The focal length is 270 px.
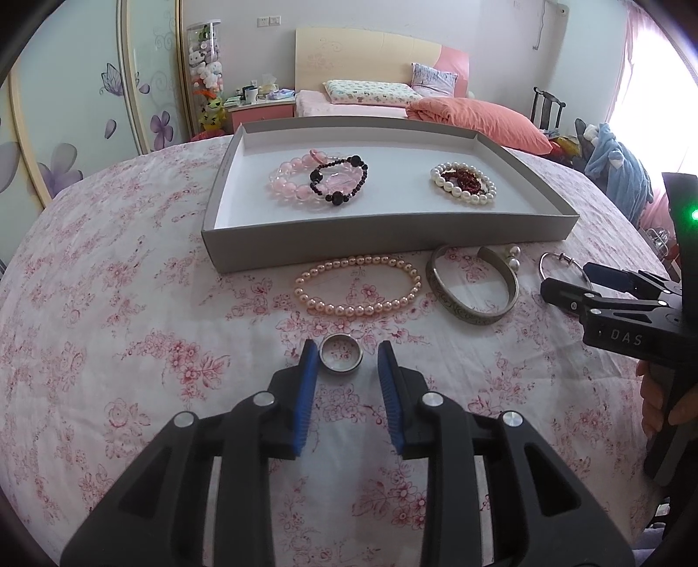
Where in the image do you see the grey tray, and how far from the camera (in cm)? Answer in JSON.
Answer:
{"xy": [384, 244], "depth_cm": 16.5}

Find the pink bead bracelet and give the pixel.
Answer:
[291,186]

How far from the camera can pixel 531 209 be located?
0.801 ft

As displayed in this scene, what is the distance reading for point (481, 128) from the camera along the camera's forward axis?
0.97 meters

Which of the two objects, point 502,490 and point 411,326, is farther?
point 411,326

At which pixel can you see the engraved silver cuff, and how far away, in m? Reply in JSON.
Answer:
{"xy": [473, 289], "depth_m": 0.163}

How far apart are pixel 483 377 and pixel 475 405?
1.8cm

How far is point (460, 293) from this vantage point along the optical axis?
0.16m

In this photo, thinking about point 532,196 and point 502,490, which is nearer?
point 502,490

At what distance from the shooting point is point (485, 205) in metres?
0.23

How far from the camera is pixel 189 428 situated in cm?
5.9

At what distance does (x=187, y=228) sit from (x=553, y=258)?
0.32m

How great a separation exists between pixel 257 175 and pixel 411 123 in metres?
0.21

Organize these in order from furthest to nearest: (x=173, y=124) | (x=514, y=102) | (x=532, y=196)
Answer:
(x=514, y=102)
(x=173, y=124)
(x=532, y=196)

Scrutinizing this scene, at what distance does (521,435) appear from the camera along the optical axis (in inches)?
2.21

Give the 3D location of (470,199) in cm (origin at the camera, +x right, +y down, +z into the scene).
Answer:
(11.4, -7.9, 22.4)

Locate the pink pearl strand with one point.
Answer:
[358, 285]

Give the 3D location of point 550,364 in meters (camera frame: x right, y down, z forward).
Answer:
(0.129, 0.051, 0.129)

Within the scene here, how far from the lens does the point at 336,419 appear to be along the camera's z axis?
109 millimetres

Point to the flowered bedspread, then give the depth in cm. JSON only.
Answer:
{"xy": [130, 331], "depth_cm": 12.2}

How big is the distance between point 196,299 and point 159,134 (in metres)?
1.76

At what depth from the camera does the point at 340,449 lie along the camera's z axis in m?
0.10

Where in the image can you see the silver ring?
(340, 360)
